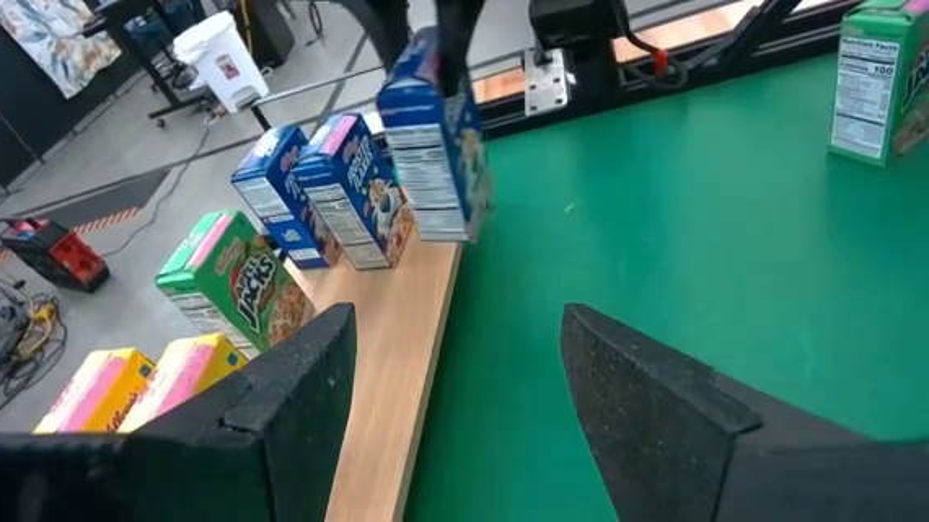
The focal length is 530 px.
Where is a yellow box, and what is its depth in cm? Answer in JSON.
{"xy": [90, 408], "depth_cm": 29.4}
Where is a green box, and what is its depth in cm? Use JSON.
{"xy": [232, 287], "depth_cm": 39.2}
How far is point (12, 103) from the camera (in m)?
4.58
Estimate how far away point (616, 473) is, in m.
0.08
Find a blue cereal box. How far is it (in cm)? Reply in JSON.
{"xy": [264, 181], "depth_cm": 45.0}
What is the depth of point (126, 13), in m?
3.53
